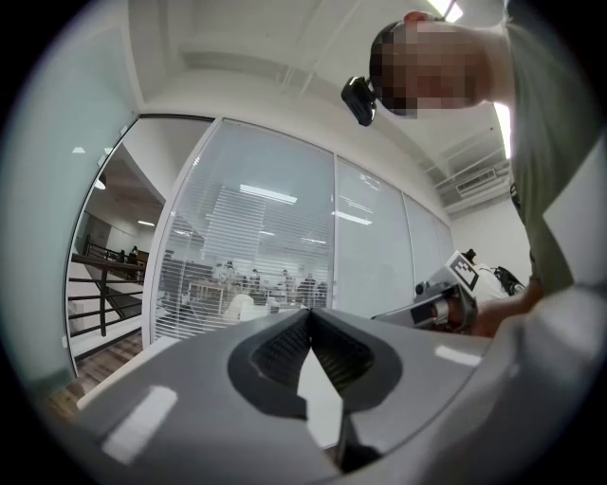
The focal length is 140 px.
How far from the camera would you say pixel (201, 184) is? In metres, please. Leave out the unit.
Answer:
0.733
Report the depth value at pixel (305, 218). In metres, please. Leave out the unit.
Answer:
0.952
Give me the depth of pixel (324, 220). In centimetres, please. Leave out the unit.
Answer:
100.5
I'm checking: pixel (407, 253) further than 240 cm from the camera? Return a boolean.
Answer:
False
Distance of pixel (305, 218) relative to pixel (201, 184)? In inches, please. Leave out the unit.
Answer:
27.9
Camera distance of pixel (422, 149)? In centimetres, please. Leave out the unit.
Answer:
182.2
